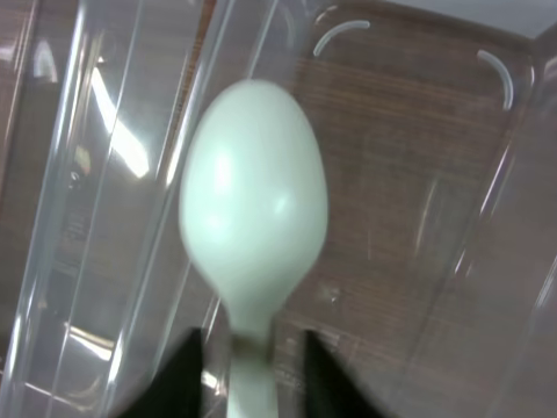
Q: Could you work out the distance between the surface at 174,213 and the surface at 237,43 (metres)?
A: roughly 0.103 m
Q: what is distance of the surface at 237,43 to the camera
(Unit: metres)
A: Approximately 0.208 m.
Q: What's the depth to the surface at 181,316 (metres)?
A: 0.225 m from the camera.
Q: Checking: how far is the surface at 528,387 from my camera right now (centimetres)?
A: It's about 20.0 cm away.
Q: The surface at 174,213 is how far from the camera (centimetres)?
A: Approximately 22.1 cm.
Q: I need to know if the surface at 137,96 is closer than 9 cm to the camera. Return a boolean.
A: false
